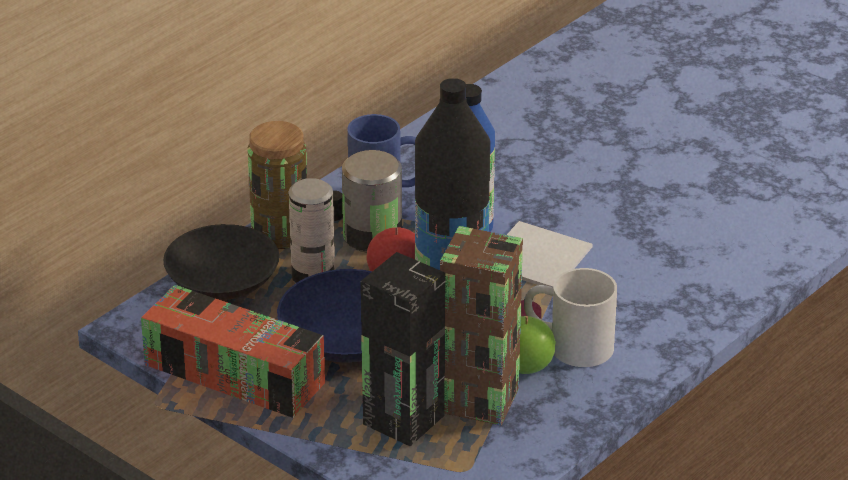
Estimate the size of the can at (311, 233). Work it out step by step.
Physical size ≈ 11.9 cm
Edge pixels: (310, 178), (313, 274)
Size in pixels = √((313 - 310)² + (274 - 178)²) = 96 px
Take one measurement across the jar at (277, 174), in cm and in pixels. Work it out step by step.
Physical size ≈ 16.0 cm
Edge pixels: (275, 121), (281, 248)
Size in pixels = √((281 - 275)² + (248 - 121)²) = 127 px
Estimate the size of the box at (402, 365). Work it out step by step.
Physical size ≈ 22.0 cm
Edge pixels: (402, 254), (402, 442)
Size in pixels = 442 - 254 = 188 px
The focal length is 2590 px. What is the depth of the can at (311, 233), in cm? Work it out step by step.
Distance from the camera = focal length · physical size / size in pixels = 2590 · 11.9 / 96 = 321.1 cm
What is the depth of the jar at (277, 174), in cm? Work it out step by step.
Distance from the camera = focal length · physical size / size in pixels = 2590 · 16.0 / 127 = 326.3 cm
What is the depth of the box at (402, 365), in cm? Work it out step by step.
Distance from the camera = focal length · physical size / size in pixels = 2590 · 22.0 / 188 = 303.1 cm
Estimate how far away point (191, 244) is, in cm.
320.4
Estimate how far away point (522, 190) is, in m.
3.341
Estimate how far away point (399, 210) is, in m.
3.215
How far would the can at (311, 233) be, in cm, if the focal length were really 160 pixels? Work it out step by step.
Distance from the camera = focal length · physical size / size in pixels = 160 · 11.9 / 96 = 19.8 cm
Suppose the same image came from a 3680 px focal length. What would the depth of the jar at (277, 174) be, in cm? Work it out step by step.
Distance from the camera = focal length · physical size / size in pixels = 3680 · 16.0 / 127 = 463.6 cm
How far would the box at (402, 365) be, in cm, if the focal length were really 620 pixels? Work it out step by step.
Distance from the camera = focal length · physical size / size in pixels = 620 · 22.0 / 188 = 72.6 cm
